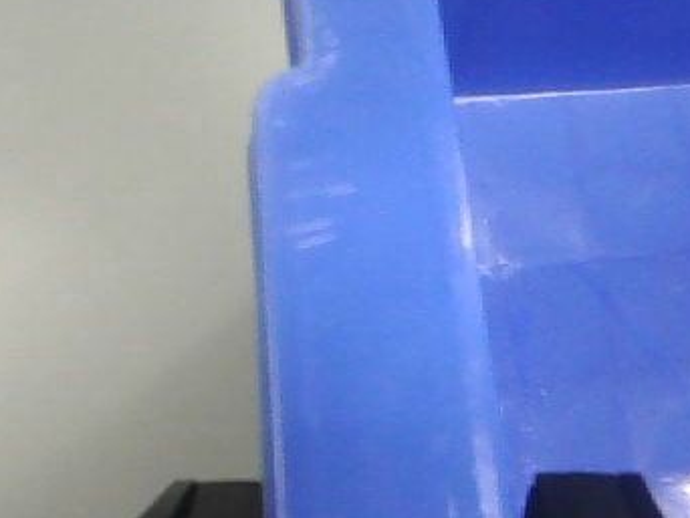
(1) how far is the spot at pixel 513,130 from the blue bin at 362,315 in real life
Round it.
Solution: ~9 in
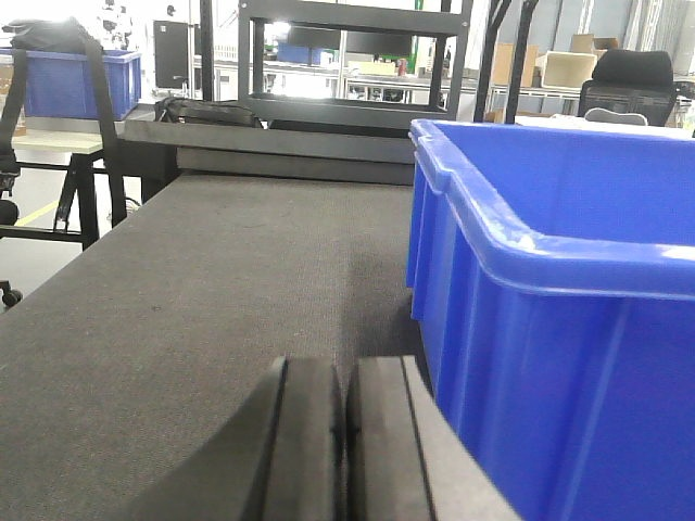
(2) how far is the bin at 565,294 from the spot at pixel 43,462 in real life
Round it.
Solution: ~12 in
